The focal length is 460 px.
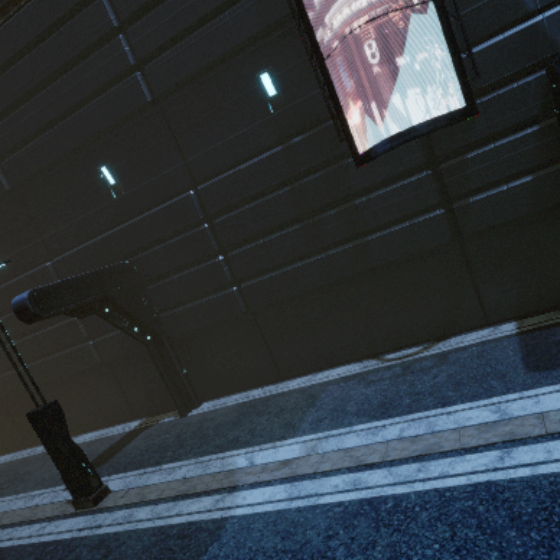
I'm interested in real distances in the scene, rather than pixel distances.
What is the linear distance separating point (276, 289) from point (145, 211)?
4685 millimetres

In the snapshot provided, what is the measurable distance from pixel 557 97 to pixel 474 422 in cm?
649

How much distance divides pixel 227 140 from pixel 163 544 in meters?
9.27

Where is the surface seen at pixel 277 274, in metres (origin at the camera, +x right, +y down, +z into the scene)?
(0.00, -0.10, 12.50)

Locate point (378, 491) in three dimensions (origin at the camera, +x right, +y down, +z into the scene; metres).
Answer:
(1.46, 3.10, 6.43)

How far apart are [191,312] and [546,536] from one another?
36.3 feet

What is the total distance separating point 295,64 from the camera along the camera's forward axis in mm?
11188

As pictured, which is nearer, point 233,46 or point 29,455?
point 233,46

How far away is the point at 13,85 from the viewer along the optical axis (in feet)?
47.0

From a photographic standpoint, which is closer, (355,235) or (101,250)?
(355,235)

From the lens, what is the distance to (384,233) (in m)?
11.1

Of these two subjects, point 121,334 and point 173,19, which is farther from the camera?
point 121,334

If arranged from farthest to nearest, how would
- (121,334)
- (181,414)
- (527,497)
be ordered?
(121,334) → (181,414) → (527,497)

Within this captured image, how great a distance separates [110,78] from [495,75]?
9.54 m

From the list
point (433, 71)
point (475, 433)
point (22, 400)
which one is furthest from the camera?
point (22, 400)

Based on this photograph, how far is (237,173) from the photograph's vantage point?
12.2 m

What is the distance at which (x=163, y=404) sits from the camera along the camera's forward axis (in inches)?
616

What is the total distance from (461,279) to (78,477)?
9.76 m

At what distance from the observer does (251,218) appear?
40.6ft

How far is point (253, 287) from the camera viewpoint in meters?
12.9

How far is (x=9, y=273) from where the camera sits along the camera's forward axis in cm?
1676

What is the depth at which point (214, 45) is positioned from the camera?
11.6 meters

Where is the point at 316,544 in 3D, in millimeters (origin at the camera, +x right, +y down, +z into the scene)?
(504, 3554, 5910)
